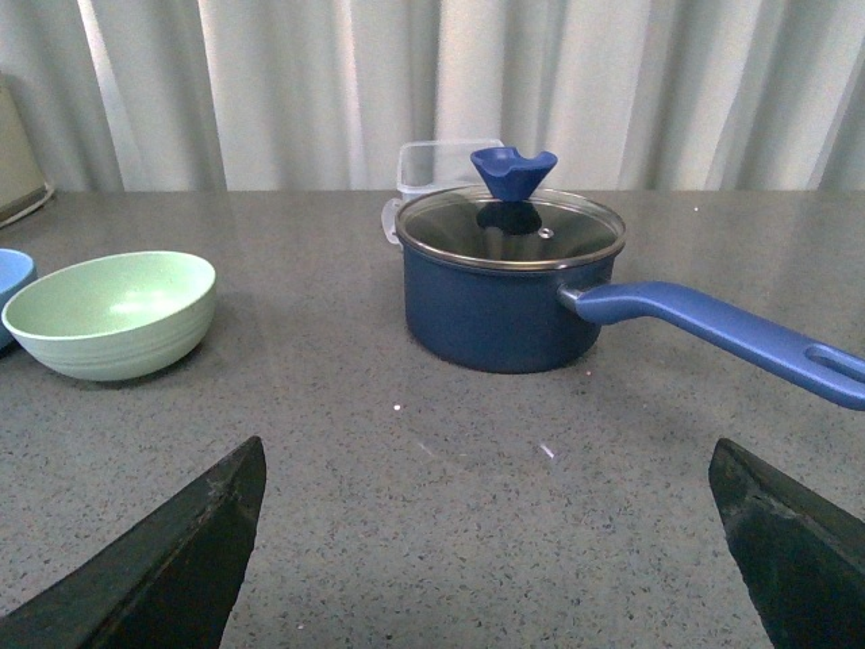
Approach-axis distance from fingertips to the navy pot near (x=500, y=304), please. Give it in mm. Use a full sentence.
Moving straight along its axis, the tool tip reaches the level of the navy pot near (x=500, y=304) after 236 millimetres.

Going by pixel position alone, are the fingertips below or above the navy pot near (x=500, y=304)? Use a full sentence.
The fingertips appear below the navy pot near (x=500, y=304) in the photo.

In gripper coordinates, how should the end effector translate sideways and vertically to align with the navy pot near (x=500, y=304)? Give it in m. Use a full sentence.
Aligning the claw with the navy pot near (x=500, y=304) in the tool frame takes 0.035 metres to the right and 0.091 metres down.

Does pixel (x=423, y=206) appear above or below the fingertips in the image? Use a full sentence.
Pixel (x=423, y=206) appears above the fingertips in the image.

